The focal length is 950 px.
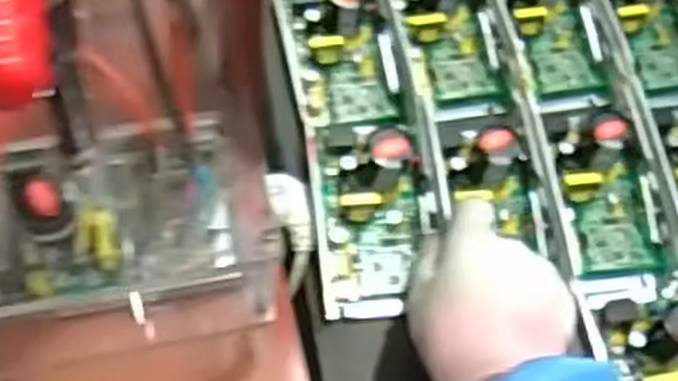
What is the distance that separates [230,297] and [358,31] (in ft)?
0.847

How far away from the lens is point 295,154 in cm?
63.7

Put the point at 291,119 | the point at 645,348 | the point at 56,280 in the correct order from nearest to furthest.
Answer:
1. the point at 56,280
2. the point at 645,348
3. the point at 291,119

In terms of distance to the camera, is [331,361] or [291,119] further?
[291,119]

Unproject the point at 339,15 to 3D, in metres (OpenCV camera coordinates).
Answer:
(0.000, -0.121, 0.654)

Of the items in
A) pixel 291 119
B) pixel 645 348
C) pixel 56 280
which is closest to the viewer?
pixel 56 280

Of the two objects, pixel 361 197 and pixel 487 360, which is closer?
pixel 487 360

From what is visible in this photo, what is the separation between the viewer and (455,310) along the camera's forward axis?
495 mm

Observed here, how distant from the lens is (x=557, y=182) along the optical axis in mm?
602

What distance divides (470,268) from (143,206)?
0.572 feet

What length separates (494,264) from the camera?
0.506 meters

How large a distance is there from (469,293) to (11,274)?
230 mm

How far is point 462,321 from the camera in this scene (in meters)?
0.491

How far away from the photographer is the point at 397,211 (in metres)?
0.595

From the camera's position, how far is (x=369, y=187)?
60.1cm

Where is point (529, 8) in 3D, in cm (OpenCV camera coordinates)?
(13.5, -12.9, 67.7)

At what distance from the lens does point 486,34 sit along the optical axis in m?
0.667

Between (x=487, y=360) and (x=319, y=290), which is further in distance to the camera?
(x=319, y=290)

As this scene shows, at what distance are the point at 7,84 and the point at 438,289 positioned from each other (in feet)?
1.080

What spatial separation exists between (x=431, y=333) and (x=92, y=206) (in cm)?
18.4

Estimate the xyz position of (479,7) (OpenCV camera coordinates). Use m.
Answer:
(0.100, -0.130, 0.675)

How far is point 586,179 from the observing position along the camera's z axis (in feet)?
2.032

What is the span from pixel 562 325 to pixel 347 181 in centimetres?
17.4
